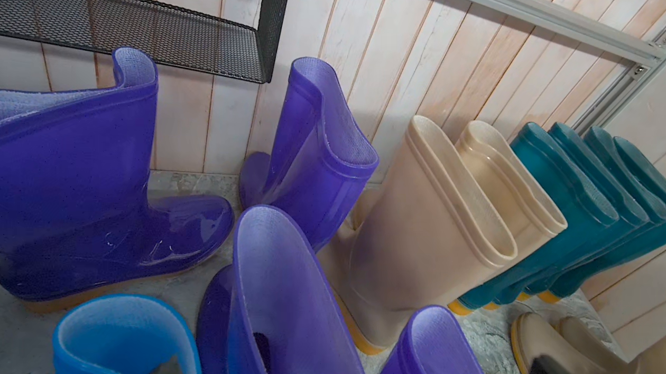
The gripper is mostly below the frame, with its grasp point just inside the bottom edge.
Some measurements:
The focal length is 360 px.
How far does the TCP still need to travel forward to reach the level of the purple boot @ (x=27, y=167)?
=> 150 mm
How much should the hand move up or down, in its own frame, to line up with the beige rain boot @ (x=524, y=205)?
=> down by 105 mm
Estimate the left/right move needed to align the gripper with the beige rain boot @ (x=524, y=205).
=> right by 174 mm
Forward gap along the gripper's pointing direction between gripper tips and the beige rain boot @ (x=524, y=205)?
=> 247 mm
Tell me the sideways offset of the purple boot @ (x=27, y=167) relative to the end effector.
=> left by 219 mm
